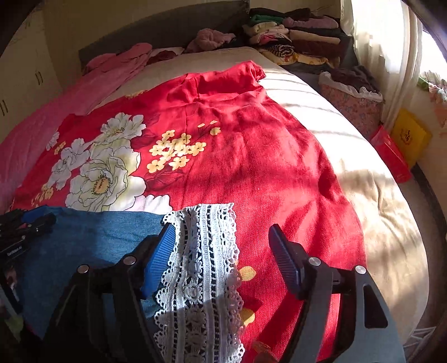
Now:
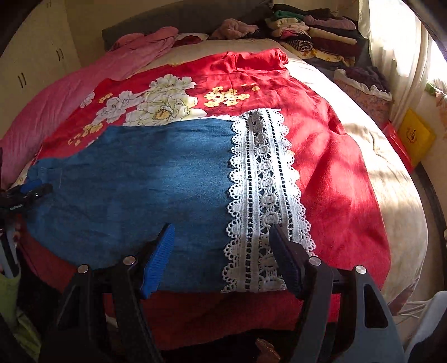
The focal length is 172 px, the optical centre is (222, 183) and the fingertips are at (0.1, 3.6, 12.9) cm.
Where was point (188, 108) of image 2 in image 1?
[128, 174]
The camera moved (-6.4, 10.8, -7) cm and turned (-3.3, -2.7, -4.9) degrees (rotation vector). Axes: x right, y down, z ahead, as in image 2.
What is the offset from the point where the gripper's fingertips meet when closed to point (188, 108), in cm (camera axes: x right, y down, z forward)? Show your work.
Same point in image 1: (128, 174)
Lens distortion: too large to triangulate
Depth: about 30.8 cm
Right of the camera: about -6.5 cm
Down from the camera: about -14.7 cm
Offset = (right, down, depth) - fingertips = (-6.5, -14.7, 30.8) - (0.1, 3.6, 12.9) = (-6.6, -18.3, 17.9) cm
Between the fingers? no
